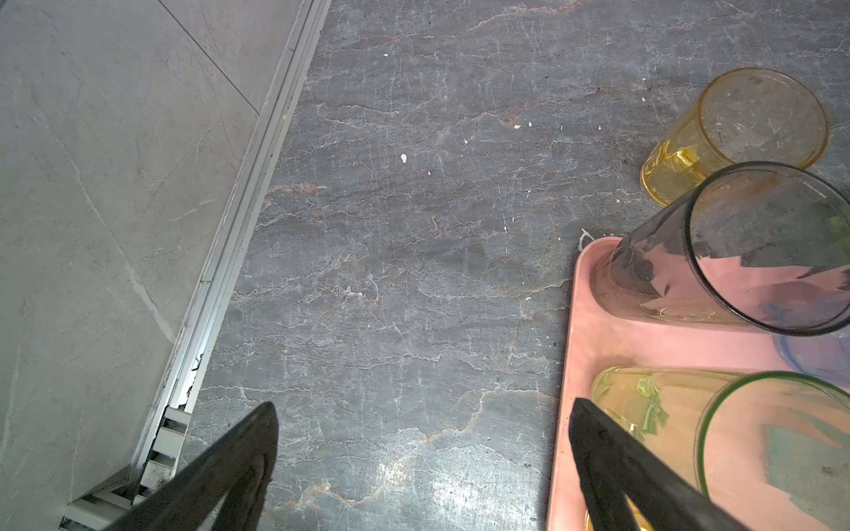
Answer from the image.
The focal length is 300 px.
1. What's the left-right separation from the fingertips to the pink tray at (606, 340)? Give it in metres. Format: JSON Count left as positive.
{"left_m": -0.168}
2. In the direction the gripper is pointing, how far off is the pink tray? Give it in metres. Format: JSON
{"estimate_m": 0.145}
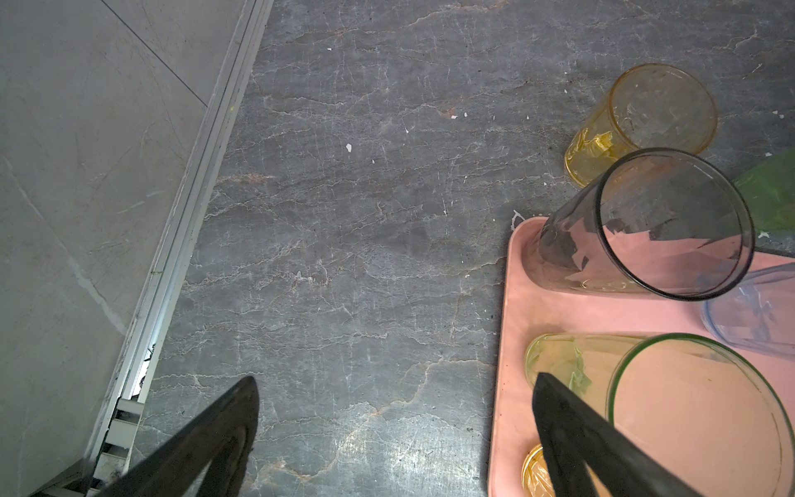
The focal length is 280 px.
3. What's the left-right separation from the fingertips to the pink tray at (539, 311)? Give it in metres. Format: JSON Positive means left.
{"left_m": -0.145}
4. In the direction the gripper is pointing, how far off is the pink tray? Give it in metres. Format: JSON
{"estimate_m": 0.155}
